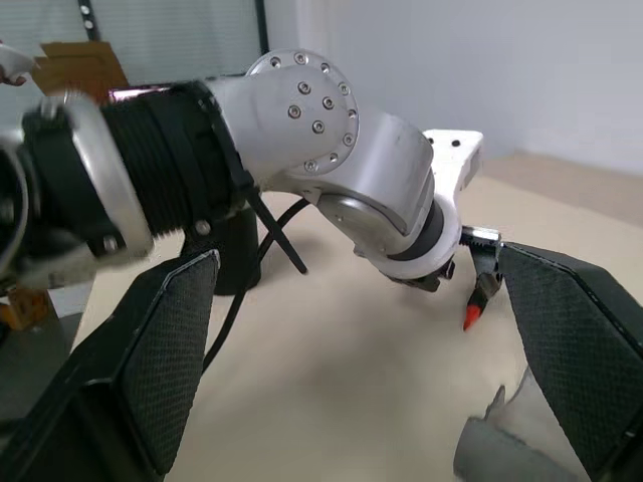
Prompt: Quick one: the spot at column 363, row 460 nearer the lens than the spot at column 379, row 351? Return JSON.
Response: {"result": true}

Prompt: Let me check the distance from the spot at column 194, row 267 to the spot at column 363, row 460. I need it in cm. Return JSON.
Response: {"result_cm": 17.4}

Prompt: Which is farther away in this picture, the spot at column 194, row 267 or the spot at column 252, row 197? Return JSON.
Response: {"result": "spot at column 252, row 197"}

Prompt: Give the 3D distance separating the spot at column 245, row 184 and the spot at column 133, row 125. I need it in cm. Return JSON.
Response: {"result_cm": 4.8}

Prompt: How far does the spot at column 133, row 125 lie from the point of view of this shot? I need it in cm. Return JSON.
Response: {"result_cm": 14.9}

Prompt: What distance is the spot at column 245, row 184 from the camera at? I need it in cm. Return JSON.
Response: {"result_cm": 16.6}

Prompt: distance camera the spot at column 25, row 283
I need it in cm. Return JSON.
Response: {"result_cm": 14.4}

Prompt: What's the straight distance from the spot at column 25, row 283 over to the spot at column 252, row 197? I need it in cm. Return JSON.
Response: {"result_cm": 9.1}

